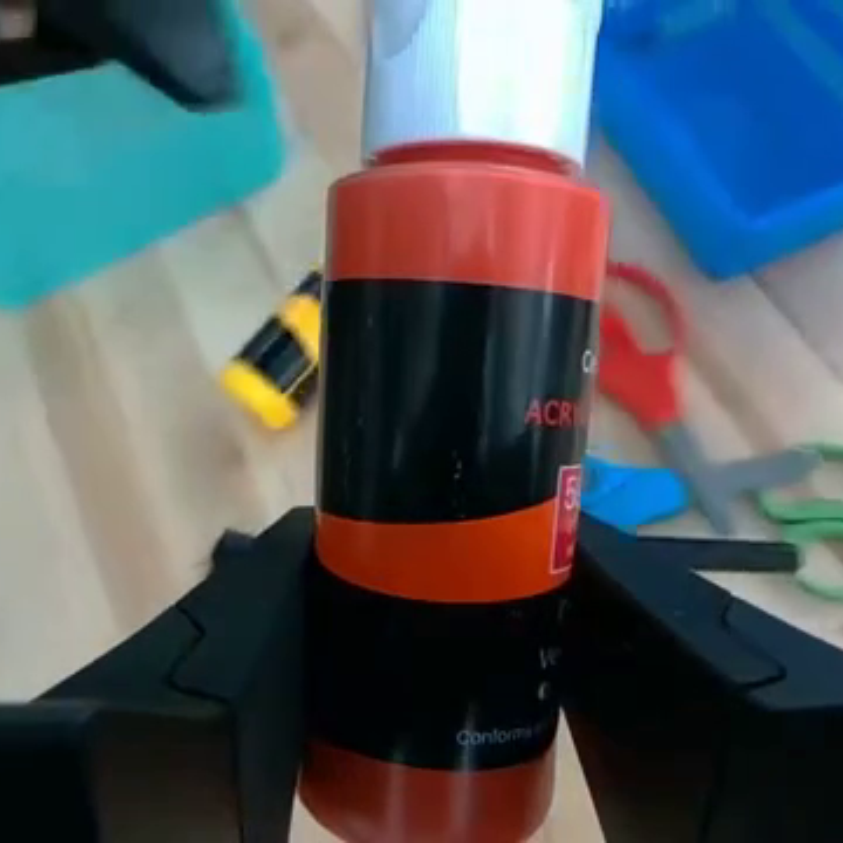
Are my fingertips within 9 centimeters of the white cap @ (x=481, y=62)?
yep

